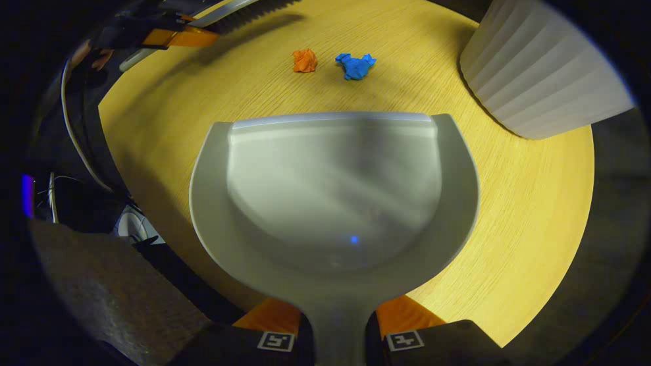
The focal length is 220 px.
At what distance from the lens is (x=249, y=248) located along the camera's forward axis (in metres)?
0.14

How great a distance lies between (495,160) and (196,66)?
48.6cm

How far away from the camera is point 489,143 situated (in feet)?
0.65

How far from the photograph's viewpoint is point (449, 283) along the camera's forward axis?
17.7cm

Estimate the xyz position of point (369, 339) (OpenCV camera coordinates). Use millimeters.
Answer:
(19, 80, 68)

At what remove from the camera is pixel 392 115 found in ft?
0.56

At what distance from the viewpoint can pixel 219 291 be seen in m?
0.20

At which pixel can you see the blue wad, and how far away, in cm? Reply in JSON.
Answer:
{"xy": [355, 66], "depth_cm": 20.2}

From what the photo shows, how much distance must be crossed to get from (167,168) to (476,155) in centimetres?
39.8

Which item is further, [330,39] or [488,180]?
[330,39]

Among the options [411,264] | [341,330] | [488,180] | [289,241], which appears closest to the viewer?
[341,330]

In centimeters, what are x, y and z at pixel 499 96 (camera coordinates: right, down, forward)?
(19.6, -11.6, 15.8)

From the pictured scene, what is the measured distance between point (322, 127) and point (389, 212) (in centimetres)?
9.9

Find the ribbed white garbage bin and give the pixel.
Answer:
(540,78)

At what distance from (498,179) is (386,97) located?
0.580 feet

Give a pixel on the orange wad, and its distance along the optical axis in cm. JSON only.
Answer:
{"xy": [305, 60], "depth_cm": 21.9}

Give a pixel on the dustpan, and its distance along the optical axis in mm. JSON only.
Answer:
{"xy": [336, 204], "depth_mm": 164}

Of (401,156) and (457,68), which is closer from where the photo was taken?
(401,156)

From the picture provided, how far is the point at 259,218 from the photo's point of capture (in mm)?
163

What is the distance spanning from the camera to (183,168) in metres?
0.23

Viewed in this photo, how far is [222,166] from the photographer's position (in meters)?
0.17
